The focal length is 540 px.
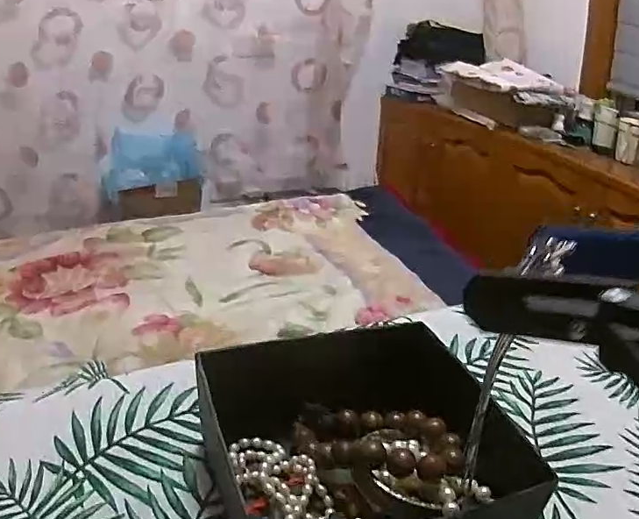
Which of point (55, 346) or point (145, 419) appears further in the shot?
point (55, 346)

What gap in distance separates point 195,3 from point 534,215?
140.4 cm

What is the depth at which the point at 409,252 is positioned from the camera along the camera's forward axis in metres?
1.27

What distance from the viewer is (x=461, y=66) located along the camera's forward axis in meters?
1.85

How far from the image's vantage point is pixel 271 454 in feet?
0.82

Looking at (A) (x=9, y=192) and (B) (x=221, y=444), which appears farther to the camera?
(A) (x=9, y=192)

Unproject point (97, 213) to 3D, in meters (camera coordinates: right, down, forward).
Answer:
(-0.843, -0.210, 1.968)

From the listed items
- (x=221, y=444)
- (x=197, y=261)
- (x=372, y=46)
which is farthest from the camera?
(x=372, y=46)

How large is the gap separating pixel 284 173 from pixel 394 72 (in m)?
0.67

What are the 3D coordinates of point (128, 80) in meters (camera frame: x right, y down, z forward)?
(-0.687, -0.702, 1.862)

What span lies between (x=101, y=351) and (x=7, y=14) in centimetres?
148.1

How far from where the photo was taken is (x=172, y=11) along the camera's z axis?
1.83 metres

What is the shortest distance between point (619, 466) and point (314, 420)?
0.19 m

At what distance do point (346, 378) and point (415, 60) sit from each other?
6.931ft

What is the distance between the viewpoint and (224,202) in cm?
216.8

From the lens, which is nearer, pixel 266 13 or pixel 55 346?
pixel 55 346

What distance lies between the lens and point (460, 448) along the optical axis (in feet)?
0.81

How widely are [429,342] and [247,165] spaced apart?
1946 mm

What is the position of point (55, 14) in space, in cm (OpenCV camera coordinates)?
(-89.8, -93.8, 163.5)

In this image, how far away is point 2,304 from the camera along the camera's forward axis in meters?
0.95

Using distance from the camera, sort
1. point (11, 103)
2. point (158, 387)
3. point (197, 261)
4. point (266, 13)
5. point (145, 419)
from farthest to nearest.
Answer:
point (266, 13)
point (11, 103)
point (197, 261)
point (158, 387)
point (145, 419)

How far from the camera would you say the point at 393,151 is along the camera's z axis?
229.8 centimetres

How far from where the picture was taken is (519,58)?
2.02m
